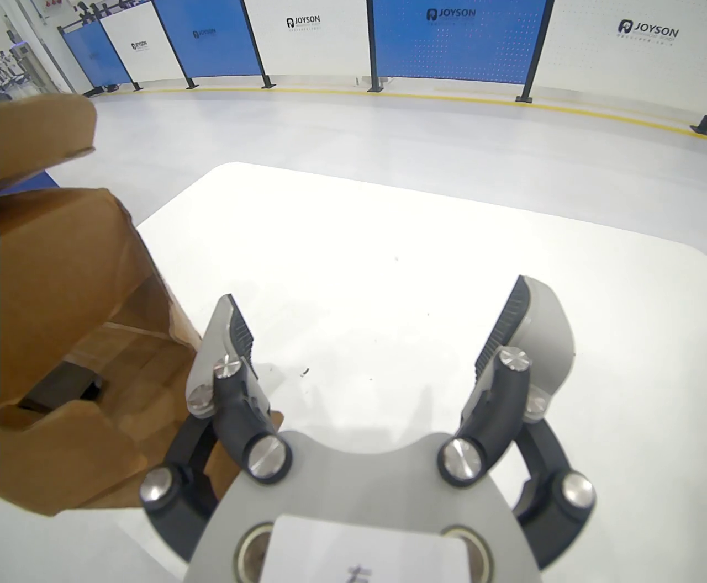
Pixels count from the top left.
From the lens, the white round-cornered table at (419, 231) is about forty-five centimetres away.
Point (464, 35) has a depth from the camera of two hundred twenty-six centimetres.
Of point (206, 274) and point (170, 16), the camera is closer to point (206, 274).
